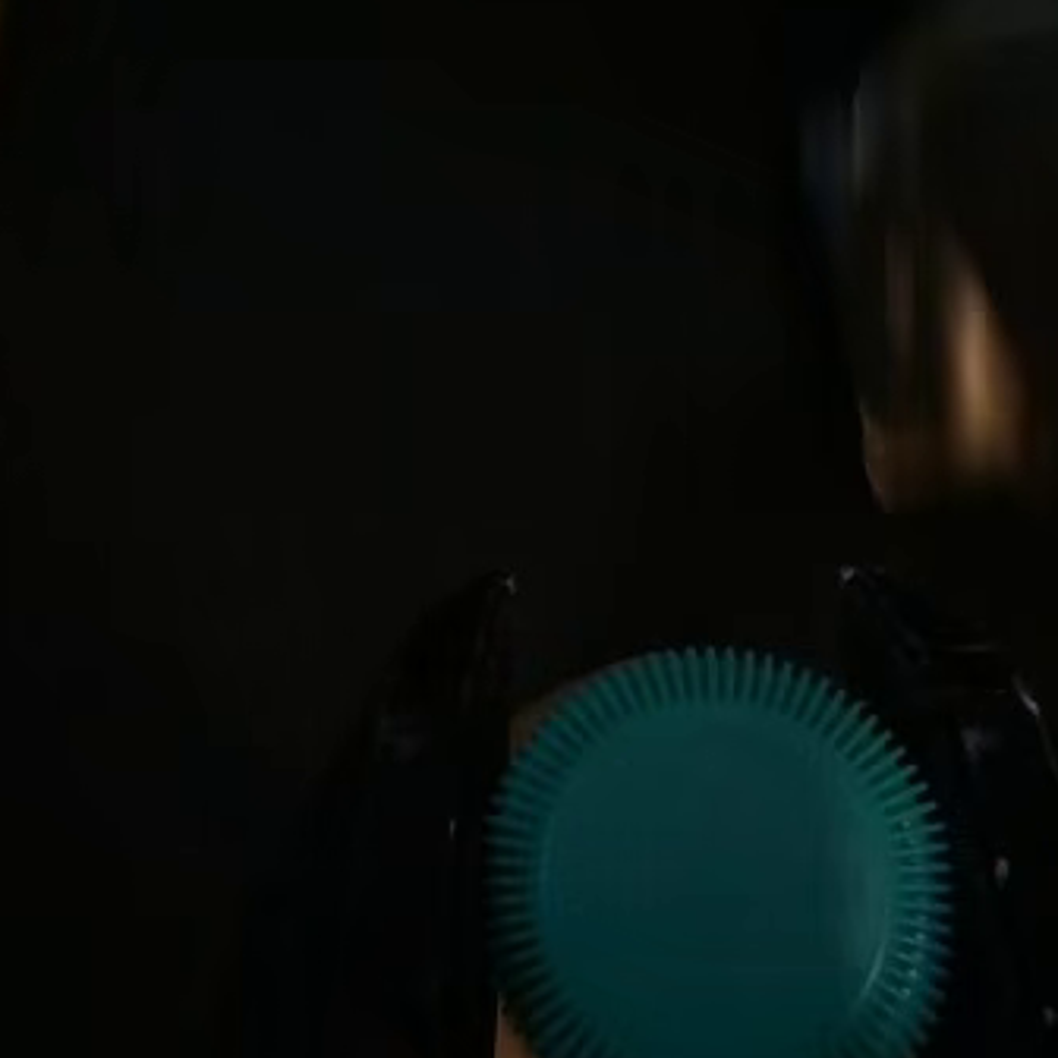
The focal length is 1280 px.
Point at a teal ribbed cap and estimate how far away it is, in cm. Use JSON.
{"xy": [716, 895], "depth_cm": 7.6}
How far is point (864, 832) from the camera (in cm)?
7.7
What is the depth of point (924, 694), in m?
0.09
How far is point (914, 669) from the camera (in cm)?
8.9
